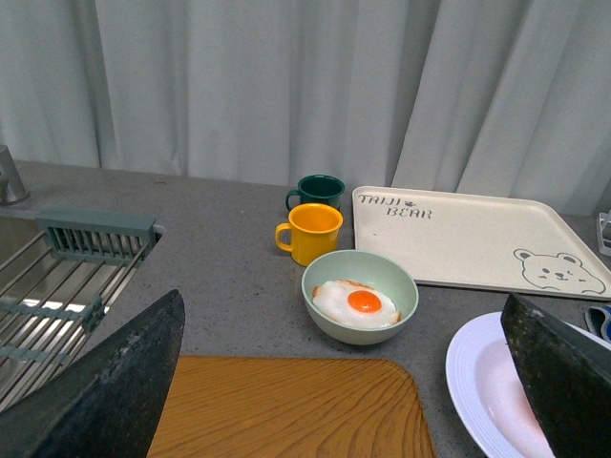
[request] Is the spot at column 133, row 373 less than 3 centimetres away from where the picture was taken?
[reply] No
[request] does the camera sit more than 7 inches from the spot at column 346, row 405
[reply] Yes
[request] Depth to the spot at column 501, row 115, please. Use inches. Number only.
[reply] 25.2
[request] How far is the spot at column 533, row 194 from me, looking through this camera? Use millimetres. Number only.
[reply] 723
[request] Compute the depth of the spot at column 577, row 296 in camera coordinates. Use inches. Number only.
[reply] 20.8
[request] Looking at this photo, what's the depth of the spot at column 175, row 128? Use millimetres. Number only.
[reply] 736
